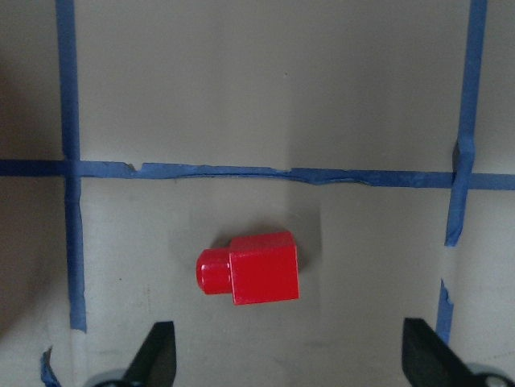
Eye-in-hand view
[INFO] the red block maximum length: 0.056 m.
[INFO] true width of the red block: 0.039 m.
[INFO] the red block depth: 0.203 m.
